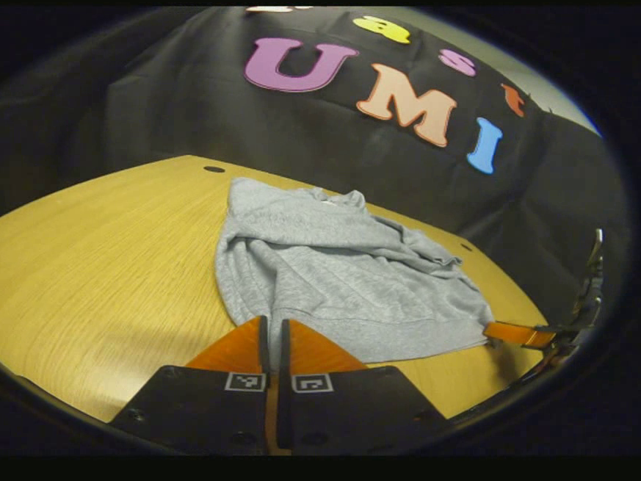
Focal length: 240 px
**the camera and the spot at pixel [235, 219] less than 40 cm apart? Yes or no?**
Yes

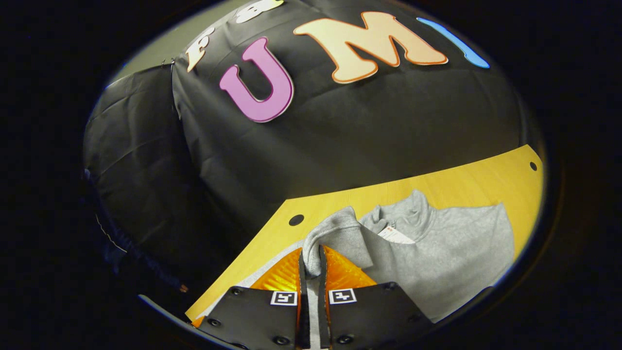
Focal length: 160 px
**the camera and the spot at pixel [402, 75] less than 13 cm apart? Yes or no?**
No

